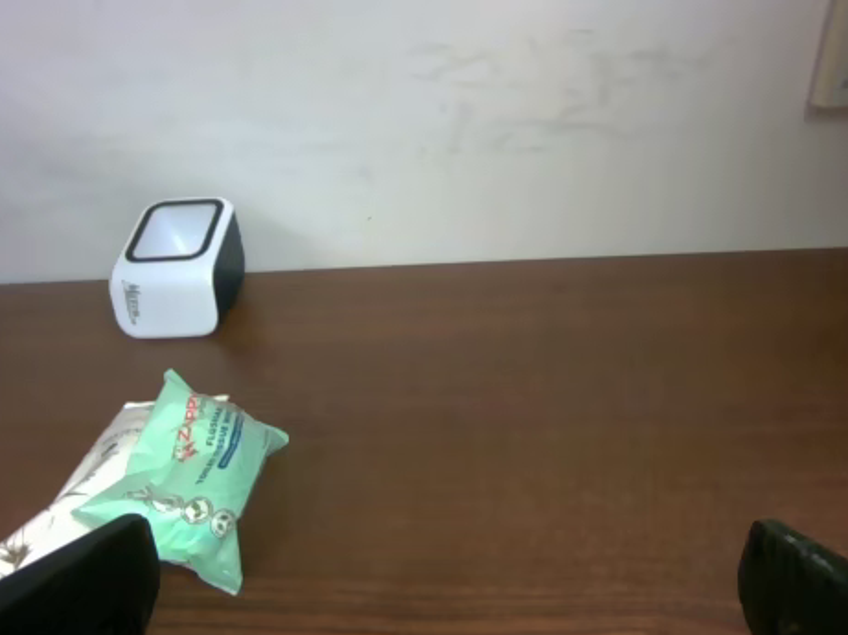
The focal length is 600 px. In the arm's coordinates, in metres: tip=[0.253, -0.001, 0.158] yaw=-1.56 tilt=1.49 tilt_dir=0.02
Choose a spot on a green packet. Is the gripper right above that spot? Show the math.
Green packet: at (203, 450)
Spot straight below the gripper: below the picture
Offset right in the picture ~ -0.135 m
Offset up in the picture ~ 0.173 m
Picture right, in the arm's axes = (cos(yaw), sin(yaw)) = (cos(-1.56), sin(-1.56)) = (0.011, -1.000)
Picture up, in the arm's axes = (-sin(yaw), cos(yaw)) = (1.000, 0.011)
Move = offset right * picture right + offset up * picture up = -0.135 * (0.011, -1.000) + 0.173 * (1.000, 0.011) = (0.172, 0.137) m
Target = tip + move = (0.253, -0.001) + (0.172, 0.137) = (0.425, 0.136) m
Length of the move = sqrt(0.172**2 + 0.137**2) = 0.220 m
Lined up (within 0.02 m)? 0.220 >= 0.02, so no
